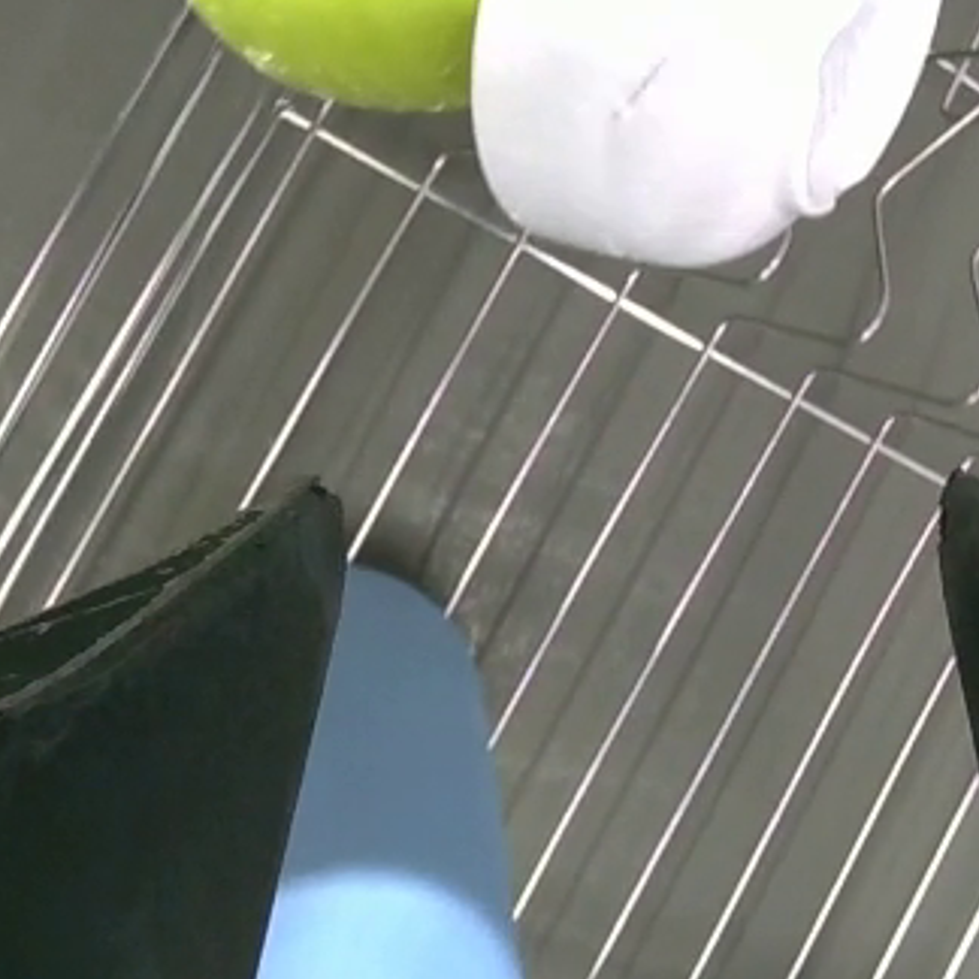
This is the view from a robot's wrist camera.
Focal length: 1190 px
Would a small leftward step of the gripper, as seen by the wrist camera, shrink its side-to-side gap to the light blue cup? Yes
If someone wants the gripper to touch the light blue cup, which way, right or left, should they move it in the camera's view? Left
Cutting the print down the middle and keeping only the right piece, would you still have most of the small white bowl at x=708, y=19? Yes
